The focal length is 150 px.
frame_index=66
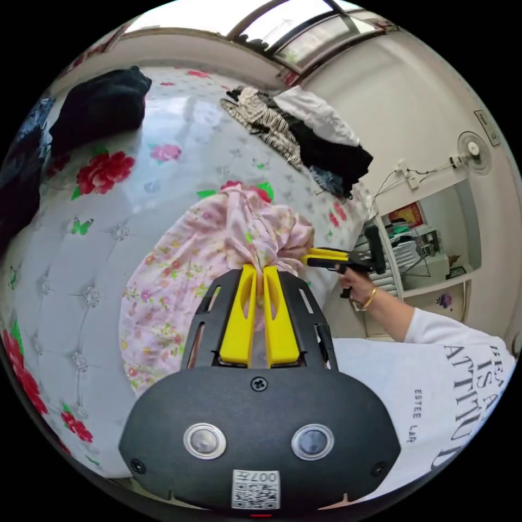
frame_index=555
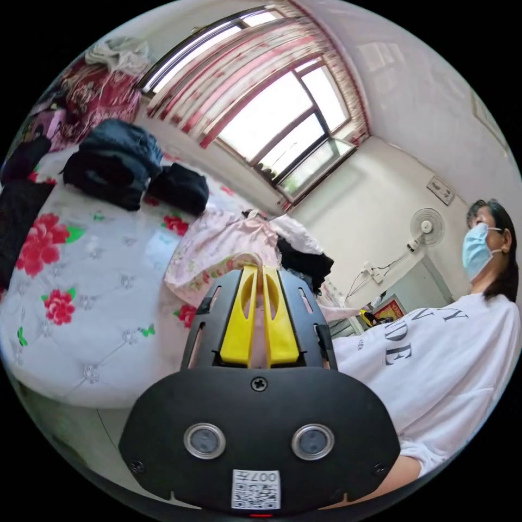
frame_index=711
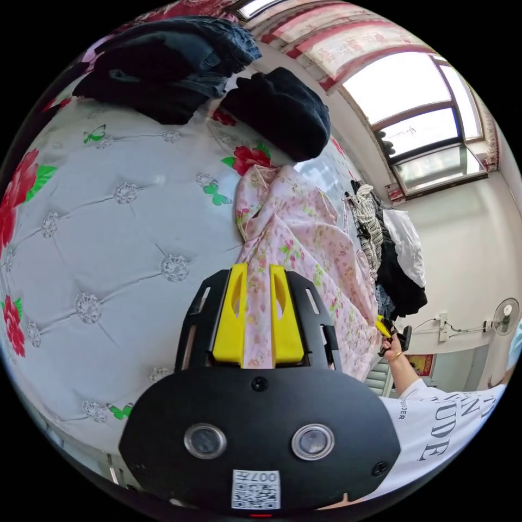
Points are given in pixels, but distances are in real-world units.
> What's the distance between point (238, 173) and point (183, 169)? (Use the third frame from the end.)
18.9 cm
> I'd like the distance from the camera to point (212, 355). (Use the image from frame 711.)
6.2 cm
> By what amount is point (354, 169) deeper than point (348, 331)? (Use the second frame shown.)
33.9 cm
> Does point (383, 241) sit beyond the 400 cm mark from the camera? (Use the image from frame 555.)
no
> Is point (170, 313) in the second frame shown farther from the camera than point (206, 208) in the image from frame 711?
yes
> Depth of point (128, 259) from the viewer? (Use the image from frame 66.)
23.6 cm
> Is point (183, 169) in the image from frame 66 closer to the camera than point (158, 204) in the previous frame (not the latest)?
yes
